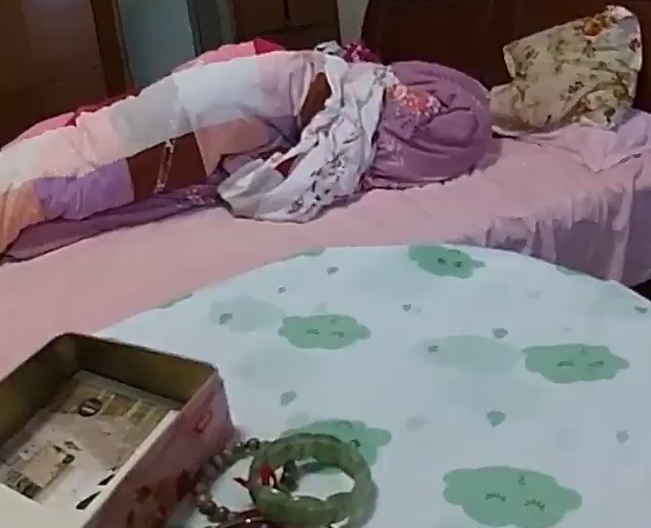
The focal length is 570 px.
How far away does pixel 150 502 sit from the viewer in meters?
0.26

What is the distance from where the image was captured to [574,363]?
338 mm

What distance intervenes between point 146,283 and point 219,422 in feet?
2.07

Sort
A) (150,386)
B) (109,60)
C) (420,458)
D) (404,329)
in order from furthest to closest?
(109,60) > (404,329) > (150,386) > (420,458)

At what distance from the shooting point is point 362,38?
269.7 cm

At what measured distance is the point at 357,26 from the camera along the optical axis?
3199 mm

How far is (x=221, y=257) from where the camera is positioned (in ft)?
3.16

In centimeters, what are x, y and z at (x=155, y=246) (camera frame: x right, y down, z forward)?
(-32.1, -4.0, 105.2)

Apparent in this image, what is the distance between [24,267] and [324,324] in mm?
934

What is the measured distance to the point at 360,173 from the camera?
1.14m

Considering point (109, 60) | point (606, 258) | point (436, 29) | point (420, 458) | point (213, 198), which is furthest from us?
point (109, 60)

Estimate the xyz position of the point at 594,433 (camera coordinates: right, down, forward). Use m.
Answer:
(0.150, 0.090, 0.280)

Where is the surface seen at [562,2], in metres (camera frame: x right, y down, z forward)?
(0.717, -0.865, 1.563)

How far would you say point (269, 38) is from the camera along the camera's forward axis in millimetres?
3159

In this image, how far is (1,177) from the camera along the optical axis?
1.13 metres

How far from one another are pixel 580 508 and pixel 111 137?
3.733ft

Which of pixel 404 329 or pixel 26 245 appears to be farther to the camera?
pixel 26 245

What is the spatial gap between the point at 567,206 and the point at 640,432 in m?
0.85

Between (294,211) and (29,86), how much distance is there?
7.969 feet

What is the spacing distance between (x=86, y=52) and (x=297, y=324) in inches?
116.78

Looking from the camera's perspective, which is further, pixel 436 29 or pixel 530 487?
pixel 436 29

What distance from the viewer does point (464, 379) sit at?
0.34m

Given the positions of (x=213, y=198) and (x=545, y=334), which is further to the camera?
(x=213, y=198)
